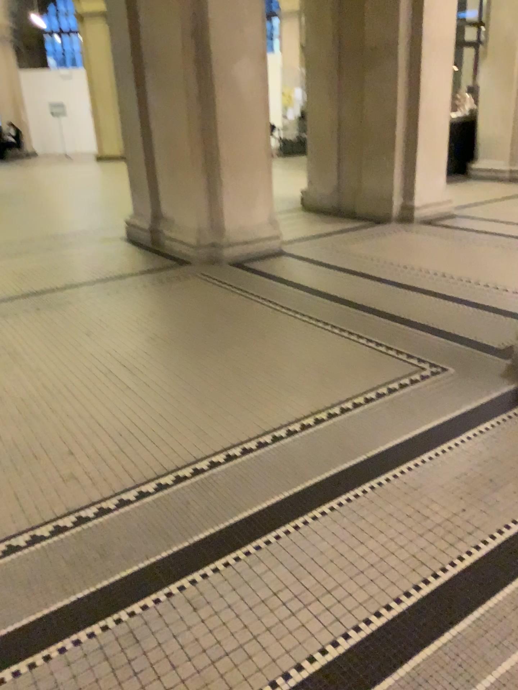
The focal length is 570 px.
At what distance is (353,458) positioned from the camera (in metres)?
2.32

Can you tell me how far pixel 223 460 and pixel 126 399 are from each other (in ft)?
2.57

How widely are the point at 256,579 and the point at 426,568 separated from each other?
0.52 metres

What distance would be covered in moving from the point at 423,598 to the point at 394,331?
2119 mm

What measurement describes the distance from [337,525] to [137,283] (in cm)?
333

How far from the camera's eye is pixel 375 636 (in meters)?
1.54

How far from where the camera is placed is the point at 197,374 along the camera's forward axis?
3.14 meters

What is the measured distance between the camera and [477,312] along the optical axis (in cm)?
385

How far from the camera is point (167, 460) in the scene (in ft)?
7.78

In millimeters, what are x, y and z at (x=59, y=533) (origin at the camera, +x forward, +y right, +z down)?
(1982, -689, 682)

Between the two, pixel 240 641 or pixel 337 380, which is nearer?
pixel 240 641

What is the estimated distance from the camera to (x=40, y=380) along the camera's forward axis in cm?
317

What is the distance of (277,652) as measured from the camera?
1.51 m

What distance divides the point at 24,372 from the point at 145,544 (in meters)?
1.76

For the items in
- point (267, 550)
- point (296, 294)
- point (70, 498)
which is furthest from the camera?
point (296, 294)

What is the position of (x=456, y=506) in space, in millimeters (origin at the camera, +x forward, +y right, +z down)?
(2012, 698, 597)

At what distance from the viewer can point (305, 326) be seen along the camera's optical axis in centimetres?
374

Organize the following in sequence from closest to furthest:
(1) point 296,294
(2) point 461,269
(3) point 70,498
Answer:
(3) point 70,498
(1) point 296,294
(2) point 461,269

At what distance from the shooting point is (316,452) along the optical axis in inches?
93.8

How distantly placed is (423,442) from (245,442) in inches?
29.7

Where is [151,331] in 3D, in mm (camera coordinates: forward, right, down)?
(3801, -711, -39)

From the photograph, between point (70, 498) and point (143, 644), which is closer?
point (143, 644)

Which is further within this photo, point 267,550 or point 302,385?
point 302,385
